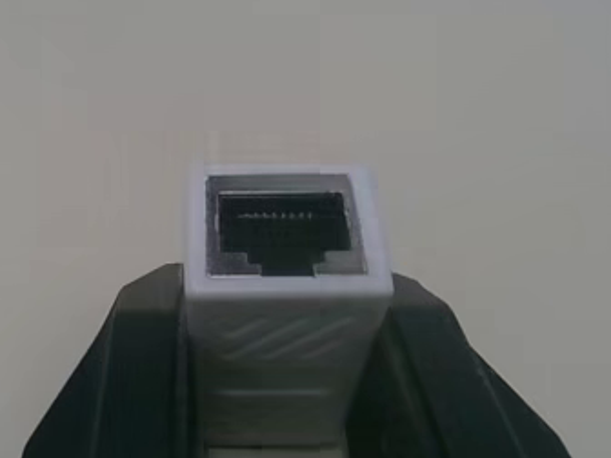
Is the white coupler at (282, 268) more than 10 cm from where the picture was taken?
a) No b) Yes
a
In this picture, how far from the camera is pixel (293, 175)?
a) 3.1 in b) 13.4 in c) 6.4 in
a
